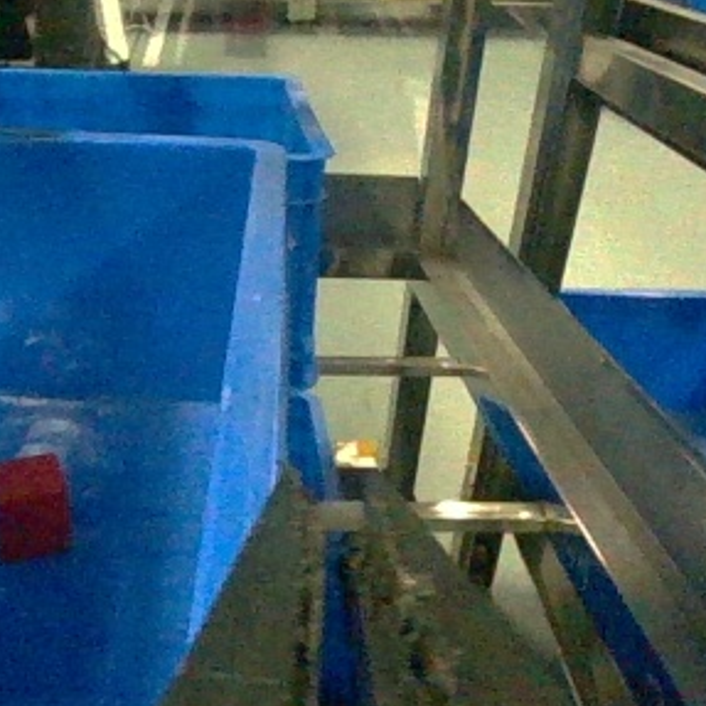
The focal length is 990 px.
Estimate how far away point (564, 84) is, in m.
0.924
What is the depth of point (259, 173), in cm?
52.5
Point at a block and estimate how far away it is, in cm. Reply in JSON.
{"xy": [28, 507], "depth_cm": 47.1}
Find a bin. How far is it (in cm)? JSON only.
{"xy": [252, 335], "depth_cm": 31.0}
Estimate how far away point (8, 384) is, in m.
0.627
